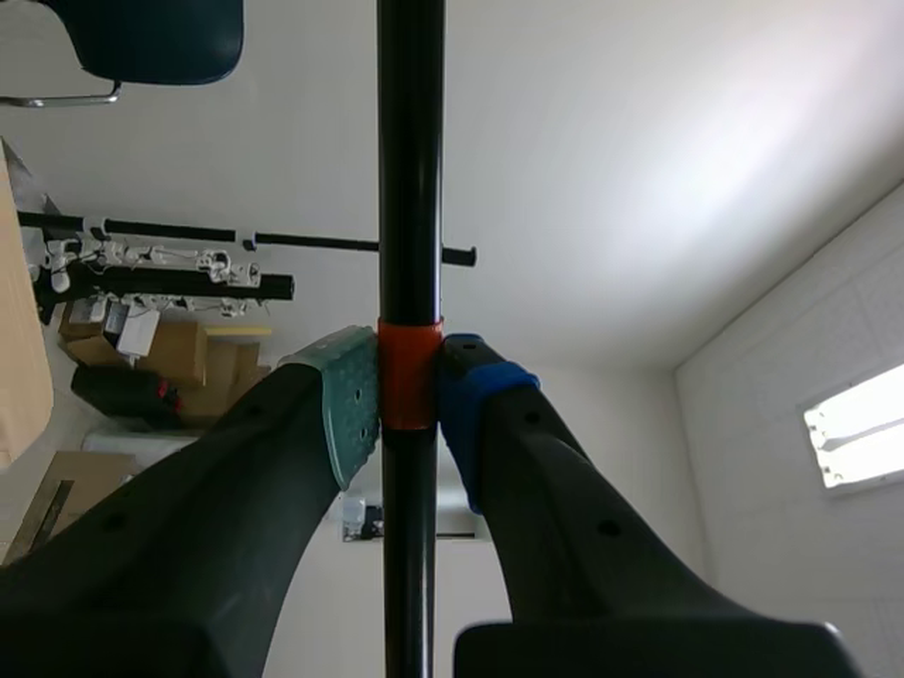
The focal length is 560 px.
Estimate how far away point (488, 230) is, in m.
1.79
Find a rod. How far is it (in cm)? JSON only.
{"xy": [408, 212], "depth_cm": 10.9}
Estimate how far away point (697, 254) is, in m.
1.87
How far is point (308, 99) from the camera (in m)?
1.33
